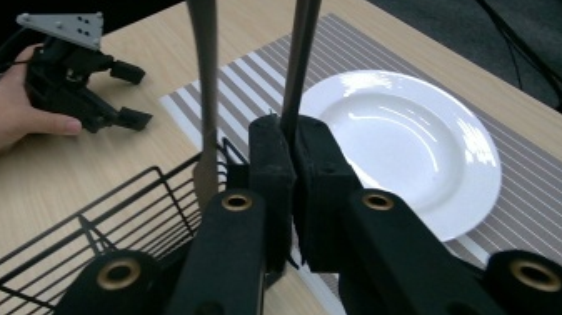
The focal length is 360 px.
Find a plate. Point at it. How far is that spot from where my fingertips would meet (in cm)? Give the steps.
Where the fingertips would meet: at (281, 140), depth: about 11.2 cm
Plate: at (414, 140), depth: about 40.1 cm
Forward = object depth - fingertip depth = 40.1 - 11.2 = 28.9 cm
Right of the fingertips: about 17.0 cm
Down from the fingertips: about 1.7 cm
Distance = sqrt(forward^2 + right^2 + down^2) = sqrt(28.9^2 + 17.0^2 + 1.7^2) = 33.6 cm
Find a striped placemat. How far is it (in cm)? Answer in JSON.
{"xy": [546, 217], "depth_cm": 34.9}
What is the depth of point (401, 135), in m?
0.406
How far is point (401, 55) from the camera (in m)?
0.500
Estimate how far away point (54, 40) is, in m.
0.355
